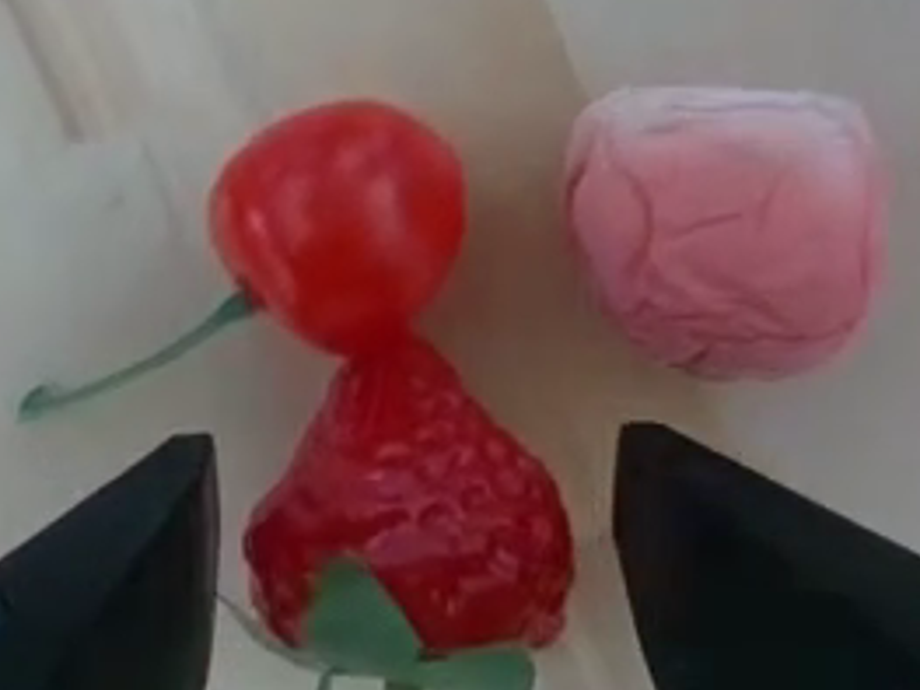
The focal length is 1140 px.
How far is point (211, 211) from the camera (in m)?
0.110
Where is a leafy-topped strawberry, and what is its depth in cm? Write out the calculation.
Pixel: (407, 530)
Edge pixels: (265, 642), (571, 570)
Apparent size = sqrt((571 - 265)^2 + (642 - 570)^2) = 314 px
Physical size: about 2.8 cm
Depth = focal length * physical size / apparent size = 1140 * 2.8 / 314 = 10.2 cm
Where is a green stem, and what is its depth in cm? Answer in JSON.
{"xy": [50, 397], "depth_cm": 12.9}
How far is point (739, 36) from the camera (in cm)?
11.9
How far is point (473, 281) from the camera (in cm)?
12.3
